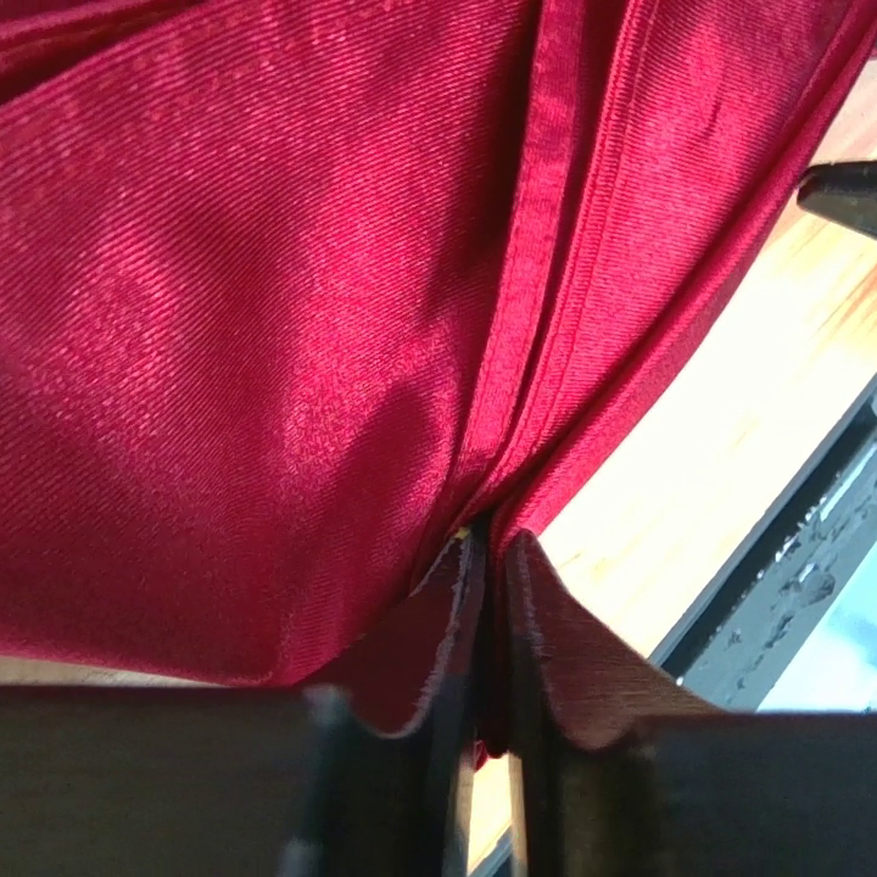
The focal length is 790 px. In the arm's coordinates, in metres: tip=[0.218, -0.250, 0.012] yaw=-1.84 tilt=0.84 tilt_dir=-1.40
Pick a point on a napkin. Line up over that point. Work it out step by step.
Napkin: at (165, 329)
Spot straight below the gripper: (466, 529)
Gap right in the image ≈ -0.050 m
Gap up in the image ≈ 0.058 m
Image right, in the arm's axes = (cos(yaw), sin(yaw)) = (cos(-1.84), sin(-1.84)) = (-0.266, -0.964)
Image up, in the arm's axes = (-sin(yaw), cos(yaw)) = (0.964, -0.266)
Move = gap right * image right + gap up * image up = -0.050 * (-0.266, -0.964) + 0.058 * (0.964, -0.266) = (0.069, 0.033) m
New position = tip + move = (0.218, -0.250) + (0.069, 0.033) = (0.287, -0.217) m
Distance to move = sqrt(0.069^2 + 0.033^2) = 0.076 m
Lined up before the move (within 0.02 m)? 0.076 >= 0.02, so no
